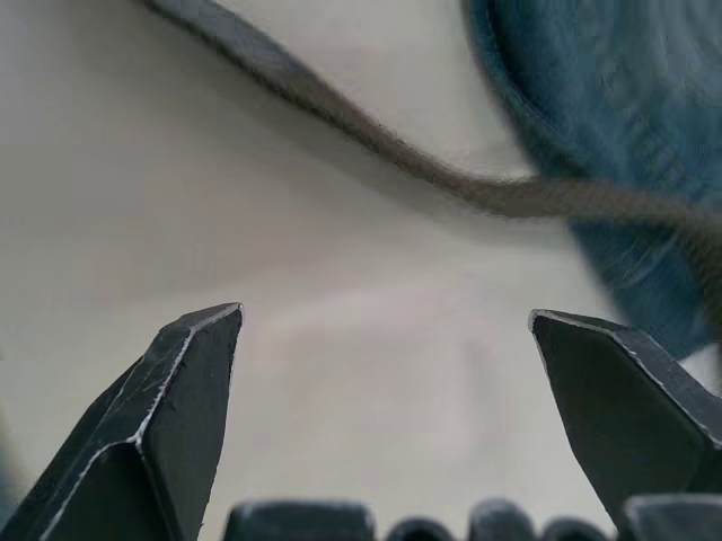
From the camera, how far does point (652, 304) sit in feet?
0.61

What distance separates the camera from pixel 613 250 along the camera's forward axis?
0.18 m

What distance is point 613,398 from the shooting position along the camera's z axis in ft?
0.24

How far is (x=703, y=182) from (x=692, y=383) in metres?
0.17

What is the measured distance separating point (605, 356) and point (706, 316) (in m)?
0.16

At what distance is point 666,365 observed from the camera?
0.222 ft

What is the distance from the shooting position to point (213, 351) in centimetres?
8.3

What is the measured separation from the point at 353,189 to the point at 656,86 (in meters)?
0.15

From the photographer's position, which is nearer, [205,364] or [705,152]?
[205,364]

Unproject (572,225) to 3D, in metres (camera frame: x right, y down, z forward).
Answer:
(0.088, -0.018, 0.183)

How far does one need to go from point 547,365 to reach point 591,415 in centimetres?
2.0

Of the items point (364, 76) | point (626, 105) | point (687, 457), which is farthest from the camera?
point (626, 105)

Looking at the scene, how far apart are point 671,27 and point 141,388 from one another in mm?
250

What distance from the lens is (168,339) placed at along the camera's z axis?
7.3 centimetres

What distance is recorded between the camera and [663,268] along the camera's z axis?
187 mm

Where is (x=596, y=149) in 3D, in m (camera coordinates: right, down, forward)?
(0.096, -0.049, 0.179)

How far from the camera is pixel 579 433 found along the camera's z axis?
0.09 metres

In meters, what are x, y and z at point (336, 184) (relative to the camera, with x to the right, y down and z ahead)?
(-0.008, -0.026, 0.138)

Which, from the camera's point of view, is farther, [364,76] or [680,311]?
[680,311]

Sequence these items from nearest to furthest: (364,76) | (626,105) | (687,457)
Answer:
(687,457) < (364,76) < (626,105)

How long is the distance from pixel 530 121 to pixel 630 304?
88 mm

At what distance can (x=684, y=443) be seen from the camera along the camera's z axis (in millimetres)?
60

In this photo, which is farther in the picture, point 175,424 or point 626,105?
point 626,105
